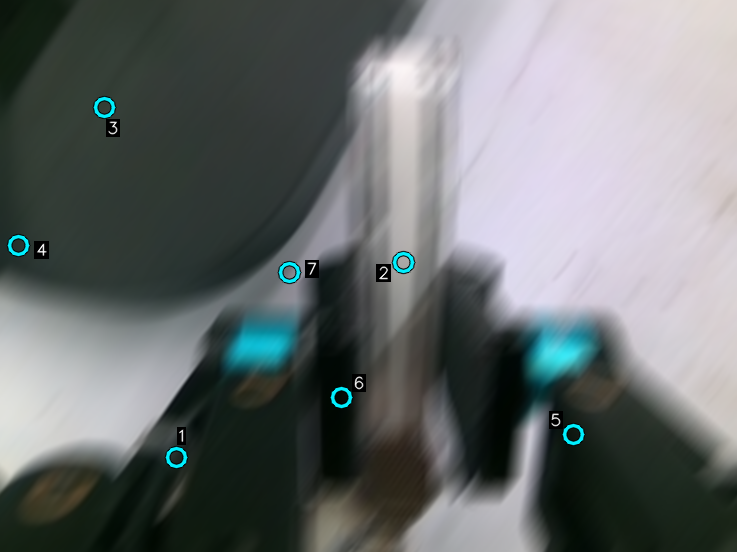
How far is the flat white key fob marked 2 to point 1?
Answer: 4.7 cm
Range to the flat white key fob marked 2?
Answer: 9.1 cm
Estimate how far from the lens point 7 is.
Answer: 19.7 cm
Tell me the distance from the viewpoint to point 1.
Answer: 6.4 cm
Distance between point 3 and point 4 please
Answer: 6.4 cm
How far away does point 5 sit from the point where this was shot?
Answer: 6.5 cm
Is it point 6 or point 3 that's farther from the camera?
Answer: point 3
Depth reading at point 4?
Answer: 19.7 cm
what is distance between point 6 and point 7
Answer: 12.0 cm
